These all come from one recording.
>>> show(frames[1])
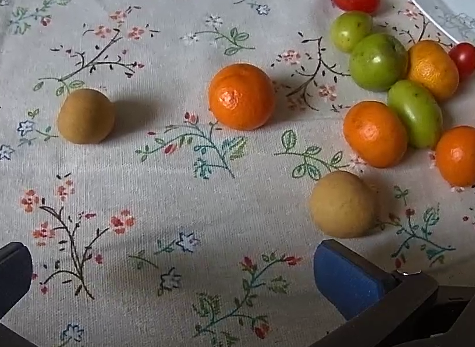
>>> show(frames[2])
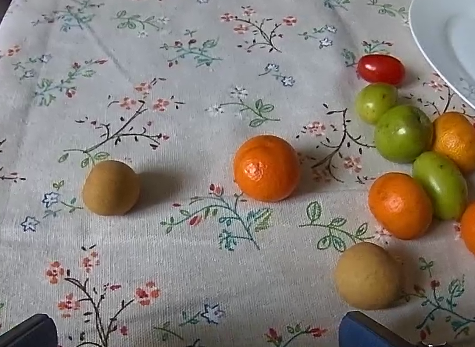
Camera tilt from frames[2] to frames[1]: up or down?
Down
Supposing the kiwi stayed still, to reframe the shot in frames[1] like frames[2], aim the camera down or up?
Up
